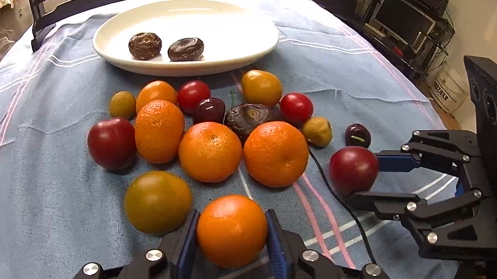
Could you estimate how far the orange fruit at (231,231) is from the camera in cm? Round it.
9 centimeters

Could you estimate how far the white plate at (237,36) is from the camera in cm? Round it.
28 centimeters

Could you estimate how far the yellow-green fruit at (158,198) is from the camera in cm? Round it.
11 centimeters

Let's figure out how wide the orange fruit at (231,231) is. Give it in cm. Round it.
3 centimeters

